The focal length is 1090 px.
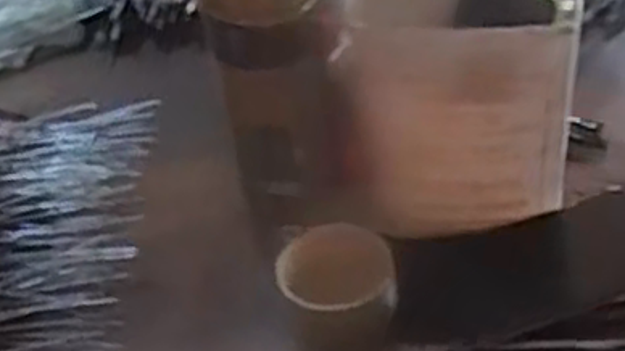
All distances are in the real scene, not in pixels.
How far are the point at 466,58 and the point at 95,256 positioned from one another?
0.255 meters

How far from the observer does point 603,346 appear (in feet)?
1.911

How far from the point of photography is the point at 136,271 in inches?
26.25

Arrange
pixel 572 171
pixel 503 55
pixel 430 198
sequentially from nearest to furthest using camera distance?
pixel 503 55, pixel 430 198, pixel 572 171

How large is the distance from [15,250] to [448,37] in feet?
0.906

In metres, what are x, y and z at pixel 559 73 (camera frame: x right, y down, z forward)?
(0.130, -0.054, 0.563)

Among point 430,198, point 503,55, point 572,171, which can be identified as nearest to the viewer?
point 503,55

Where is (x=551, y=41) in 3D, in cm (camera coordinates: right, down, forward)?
(12.3, -7.0, 55.4)

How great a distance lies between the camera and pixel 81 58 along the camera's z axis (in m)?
0.855

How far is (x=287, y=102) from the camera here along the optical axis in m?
0.568

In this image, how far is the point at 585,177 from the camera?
690mm

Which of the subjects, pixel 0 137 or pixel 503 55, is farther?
pixel 0 137

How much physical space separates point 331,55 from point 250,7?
50mm

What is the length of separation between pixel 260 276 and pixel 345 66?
0.145m

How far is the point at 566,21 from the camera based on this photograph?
1.819 feet

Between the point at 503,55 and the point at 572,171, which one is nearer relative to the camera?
the point at 503,55

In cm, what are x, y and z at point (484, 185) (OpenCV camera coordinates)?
(9.7, 0.6, 61.0)

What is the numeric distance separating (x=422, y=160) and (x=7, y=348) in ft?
0.836

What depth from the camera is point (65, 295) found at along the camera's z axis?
64.0 cm

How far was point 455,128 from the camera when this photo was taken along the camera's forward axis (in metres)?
0.588

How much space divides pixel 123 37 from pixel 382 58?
1.074 ft

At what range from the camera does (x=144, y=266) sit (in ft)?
2.194
